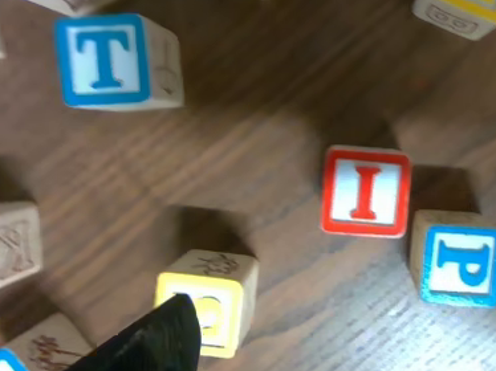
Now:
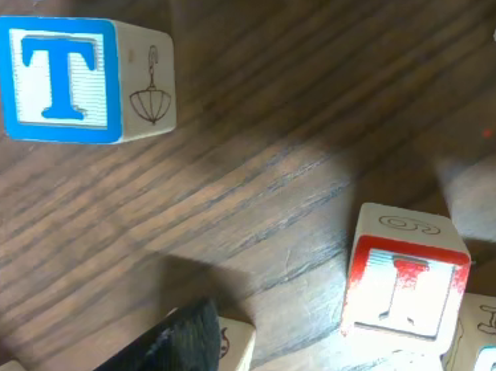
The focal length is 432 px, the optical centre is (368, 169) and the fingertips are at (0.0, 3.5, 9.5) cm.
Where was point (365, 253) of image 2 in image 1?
[333, 166]
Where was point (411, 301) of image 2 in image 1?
[372, 198]
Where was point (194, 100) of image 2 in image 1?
[197, 81]
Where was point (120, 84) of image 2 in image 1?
[147, 59]
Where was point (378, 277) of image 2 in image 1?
[345, 182]
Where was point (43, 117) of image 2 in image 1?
[92, 88]
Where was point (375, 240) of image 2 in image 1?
[339, 153]
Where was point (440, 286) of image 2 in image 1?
[392, 183]
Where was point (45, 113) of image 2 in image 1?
[94, 85]
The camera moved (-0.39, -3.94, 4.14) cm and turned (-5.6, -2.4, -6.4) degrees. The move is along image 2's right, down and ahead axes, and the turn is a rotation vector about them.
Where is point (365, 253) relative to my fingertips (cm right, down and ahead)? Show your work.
Same point in image 1: (333, 166)
Lens distortion: small
With the camera's turn undone = (333, 166) rotated by (5.6, 2.4, 6.4) degrees = (354, 121)
Disparity in y = 121 - 253 = -132 px
Pixels from centre = 121 - 169 = -48 px
Depth = (focal length * move down - pixels from centre * move ahead) / disparity = (432 * (-3.94) - (-48) * 4.14) / (-132) = (-1702.08 - (-198.72)) / (-132) = -1503.36 / (-132) = 11.4 cm
Right of the camera = (x - centre x) * depth / focal length = (365 - 368) * 11.4 / 432 = -0.1 cm
Down from the camera = (y - centre y) * depth / focal length = (253 - 169) * 11.4 / 432 = 2.2 cm
Offset = (right, down, depth) - fingertips = (-0.1, 2.2, 11.4) - (0.0, 3.5, 9.5) = (-0.1, -1.3, 1.9) cm
Between the fingers? no
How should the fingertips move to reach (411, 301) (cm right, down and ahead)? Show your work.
Same point in image 1: (372, 198)
Lens distortion: small
With the camera's turn undone = (372, 198) rotated by (5.6, 2.4, 6.4) degrees = (389, 157)
Disparity in y = 157 - 301 = -144 px
Pixels from centre = 157 - 169 = -12 px
Depth = (focal length * move down - pixels from centre * move ahead) / disparity = (432 * (-3.94) - (-12) * 4.14) / (-144) = (-1702.08 - (-49.68)) / (-144) = -1652.4 / (-144) = 11.5 cm
Right of the camera = (x - centre x) * depth / focal length = (411 - 368) * 11.5 / 432 = 1.1 cm
Down from the camera = (y - centre y) * depth / focal length = (301 - 169) * 11.5 / 432 = 3.5 cm
Offset = (right, down, depth) - fingertips = (1.1, 3.5, 11.5) - (0.0, 3.5, 9.5) = (1.1, 0.0, 2.0) cm
Between the fingers? no
